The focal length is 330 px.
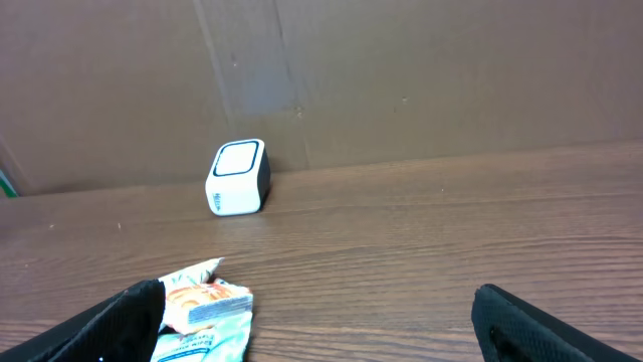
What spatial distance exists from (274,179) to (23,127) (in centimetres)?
63.6

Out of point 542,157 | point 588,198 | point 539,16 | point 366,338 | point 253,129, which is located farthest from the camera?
point 253,129

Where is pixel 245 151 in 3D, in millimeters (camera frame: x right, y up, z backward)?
(-128, 50, -574)

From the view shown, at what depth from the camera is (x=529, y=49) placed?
508 mm

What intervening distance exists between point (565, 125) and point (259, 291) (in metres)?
0.561

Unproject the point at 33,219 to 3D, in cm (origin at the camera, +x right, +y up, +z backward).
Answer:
(-60.2, -8.4, -68.1)

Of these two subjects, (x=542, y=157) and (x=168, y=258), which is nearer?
(x=168, y=258)

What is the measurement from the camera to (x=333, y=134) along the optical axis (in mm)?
632

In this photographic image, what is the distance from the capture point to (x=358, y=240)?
1.396 ft

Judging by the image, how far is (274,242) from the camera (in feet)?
1.487

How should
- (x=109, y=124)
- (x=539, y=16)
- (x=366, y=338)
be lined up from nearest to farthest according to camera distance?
(x=366, y=338), (x=539, y=16), (x=109, y=124)

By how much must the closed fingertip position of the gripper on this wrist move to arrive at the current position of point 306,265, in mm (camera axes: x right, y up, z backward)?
(-14, -71, -304)

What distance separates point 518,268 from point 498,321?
305 mm

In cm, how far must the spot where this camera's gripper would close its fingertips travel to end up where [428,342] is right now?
23.2

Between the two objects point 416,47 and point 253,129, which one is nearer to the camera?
point 416,47

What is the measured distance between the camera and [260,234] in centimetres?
47.8

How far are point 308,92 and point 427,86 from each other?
0.210 metres

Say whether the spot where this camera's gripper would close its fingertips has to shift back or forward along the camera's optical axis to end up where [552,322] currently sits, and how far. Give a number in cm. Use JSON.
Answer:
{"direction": "back", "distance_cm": 2.7}

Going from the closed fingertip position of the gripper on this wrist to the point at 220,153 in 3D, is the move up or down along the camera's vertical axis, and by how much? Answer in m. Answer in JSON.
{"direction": "up", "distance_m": 0.082}

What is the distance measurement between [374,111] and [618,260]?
39.7cm

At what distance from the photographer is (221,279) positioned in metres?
0.400

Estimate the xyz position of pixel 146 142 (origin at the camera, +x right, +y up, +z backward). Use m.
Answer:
(-0.383, 0.083, -0.720)

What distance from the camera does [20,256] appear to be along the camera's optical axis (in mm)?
545

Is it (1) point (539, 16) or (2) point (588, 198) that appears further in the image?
(1) point (539, 16)

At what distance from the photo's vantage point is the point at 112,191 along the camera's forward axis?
751 millimetres

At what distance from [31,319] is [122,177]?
1.443ft

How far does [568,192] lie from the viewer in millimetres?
438
